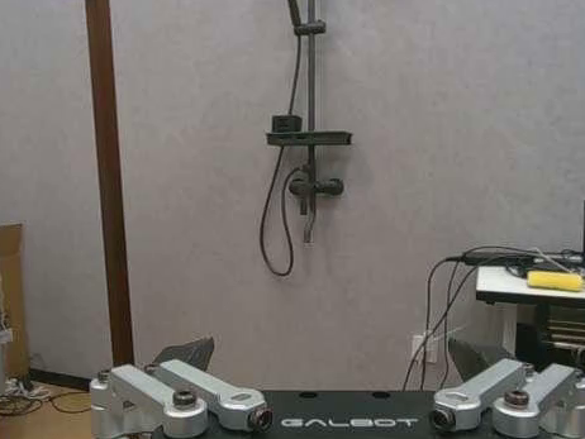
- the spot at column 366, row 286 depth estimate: 1.7 m
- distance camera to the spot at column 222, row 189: 1.9 m
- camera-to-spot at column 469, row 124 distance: 1.6 m
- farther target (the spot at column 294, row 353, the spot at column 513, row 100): the spot at column 294, row 353
